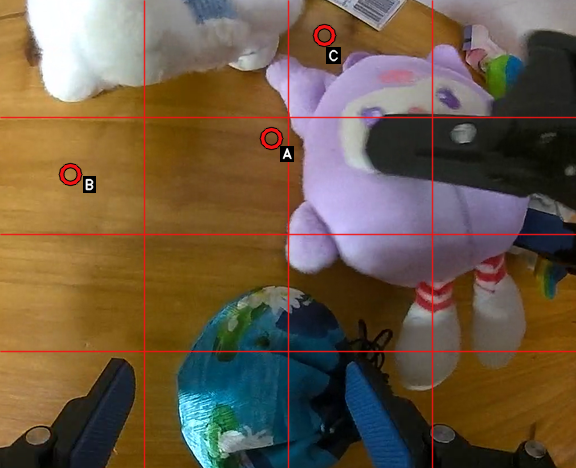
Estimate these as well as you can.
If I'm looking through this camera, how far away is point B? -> Its depth is about 11.4 cm.
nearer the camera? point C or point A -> Should be point A.
